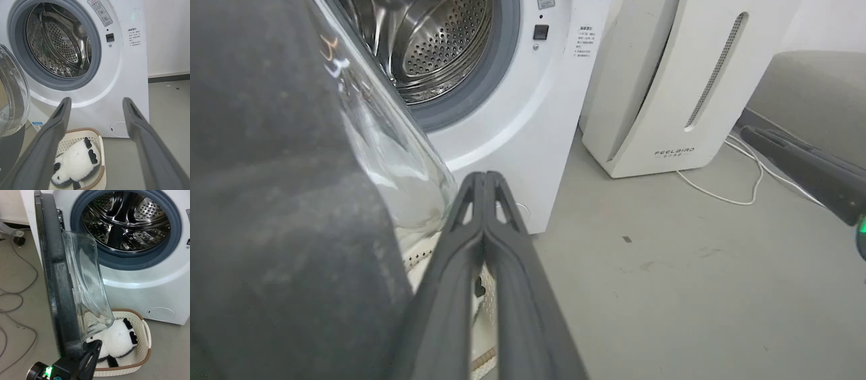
Depth estimate for the point at (673, 218), please.
Answer:
0.957 m
Estimate depth: the white washing machine at pixel (528, 102).
Answer:
0.553 m
If you measured from the camera, how much farther would the point at (606, 150) be than the white FEELAIR appliance at pixel (668, 64)?
Answer:
0.253 m
Which one is closer up, the point at (463, 130) or the point at (607, 164)?
Answer:
The point at (463, 130)
I'm wondering how far the white FEELAIR appliance at pixel (668, 64) is from the white washing machine at pixel (528, 102).
Answer:
0.429 m
Between the point at (787, 208) and the point at (519, 182), which is at greater depth?
Answer:
The point at (787, 208)
Checking: how far is the point at (613, 302) from my camera right now?
Answer:
0.721 m
How far is the point at (607, 164) away from the point at (463, 130)?
Answer:
0.607 m
